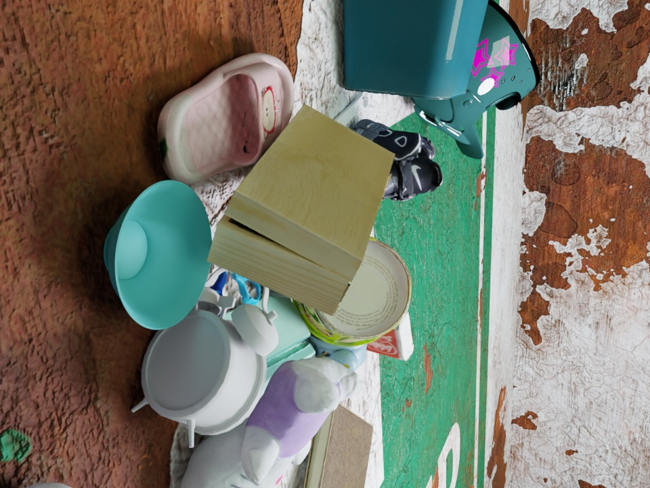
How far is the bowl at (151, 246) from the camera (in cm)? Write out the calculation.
Edges: (159, 181), (159, 330)
Physical span parallel to the image plane ≈ 12.4 cm
Apparent span = 330 − 181 = 149 px
Focal length ≈ 620 px
Distance from the camera = focal length × physical span / apparent span = 620 × 12.4 / 149 = 51.6 cm
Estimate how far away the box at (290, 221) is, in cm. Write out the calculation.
Edges: (348, 128), (267, 287)
Physical span parallel to the image plane ≈ 17.8 cm
Apparent span = √((348 − 267)² + (287 − 128)²) = 178 px
Distance from the camera = focal length × physical span / apparent span = 620 × 17.8 / 178 = 62.0 cm
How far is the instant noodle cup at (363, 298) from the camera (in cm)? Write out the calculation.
Edges: (313, 336), (402, 259)
Physical span parallel to the image plane ≈ 14.2 cm
Apparent span = √((402 − 313)² + (336 − 259)²) = 118 px
Distance from the camera = focal length × physical span / apparent span = 620 × 14.2 / 118 = 74.6 cm
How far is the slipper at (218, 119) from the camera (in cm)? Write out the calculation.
Edges: (162, 163), (292, 78)
Physical span parallel to the image plane ≈ 15.2 cm
Apparent span = √((292 − 162)² + (163 − 78)²) = 155 px
Distance from the camera = focal length × physical span / apparent span = 620 × 15.2 / 155 = 60.8 cm
